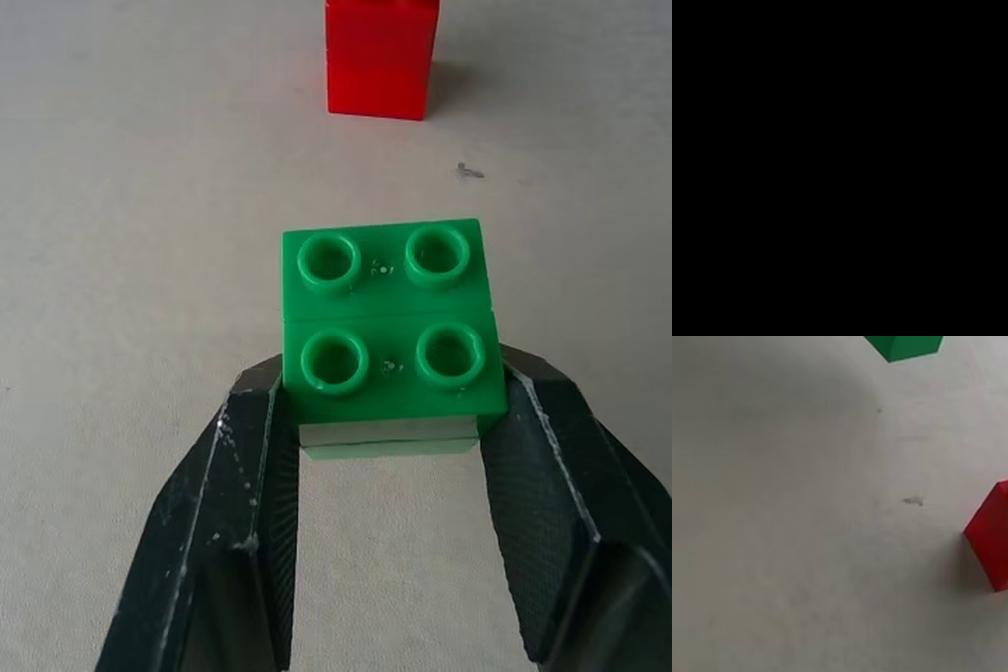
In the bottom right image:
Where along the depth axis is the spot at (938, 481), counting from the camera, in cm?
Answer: about 26.2 centimetres
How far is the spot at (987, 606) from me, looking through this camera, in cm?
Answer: about 23.1 centimetres
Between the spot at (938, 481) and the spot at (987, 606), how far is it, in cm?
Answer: about 5.9 centimetres
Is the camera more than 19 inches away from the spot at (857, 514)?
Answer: no
